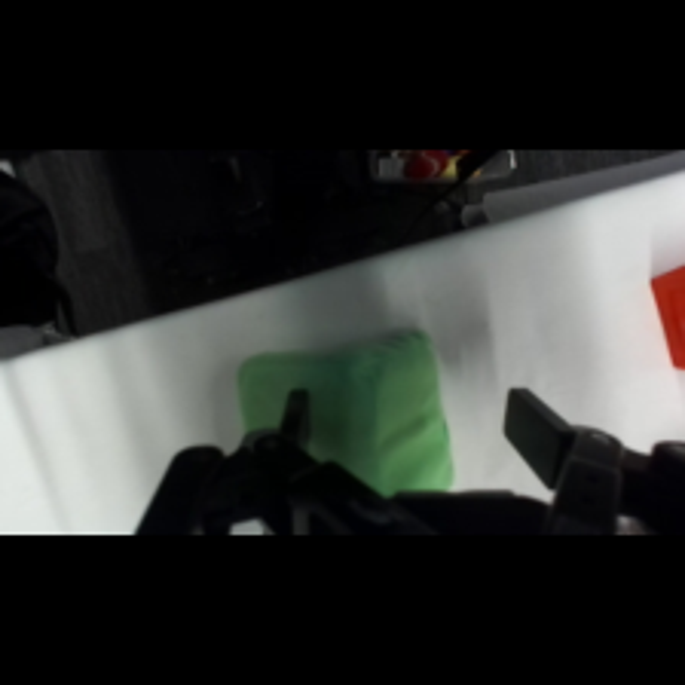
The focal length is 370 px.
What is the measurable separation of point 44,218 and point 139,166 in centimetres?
26.0

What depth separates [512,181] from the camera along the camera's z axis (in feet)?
3.71

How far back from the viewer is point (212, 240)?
0.95 meters

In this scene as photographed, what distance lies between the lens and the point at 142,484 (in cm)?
17.4

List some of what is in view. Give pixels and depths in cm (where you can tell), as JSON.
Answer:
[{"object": "red block", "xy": [671, 313]}, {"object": "green triangle", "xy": [368, 411], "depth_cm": 15.2}]

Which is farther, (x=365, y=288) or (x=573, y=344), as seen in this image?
(x=573, y=344)

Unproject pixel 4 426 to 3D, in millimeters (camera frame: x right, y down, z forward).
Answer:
(-150, 35, 163)

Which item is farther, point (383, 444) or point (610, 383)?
point (610, 383)

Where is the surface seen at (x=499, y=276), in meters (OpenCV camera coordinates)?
(0.081, -0.037, 0.192)

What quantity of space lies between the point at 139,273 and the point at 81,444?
2.946 feet

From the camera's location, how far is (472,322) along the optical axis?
7.57 inches

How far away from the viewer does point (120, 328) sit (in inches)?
6.64

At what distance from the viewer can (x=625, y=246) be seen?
20.2 cm

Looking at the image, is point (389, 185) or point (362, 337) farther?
point (389, 185)

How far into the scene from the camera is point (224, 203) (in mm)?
949

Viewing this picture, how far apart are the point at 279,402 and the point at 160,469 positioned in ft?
0.22

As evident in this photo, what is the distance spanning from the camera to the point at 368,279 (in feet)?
0.60

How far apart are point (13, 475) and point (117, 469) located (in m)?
0.04
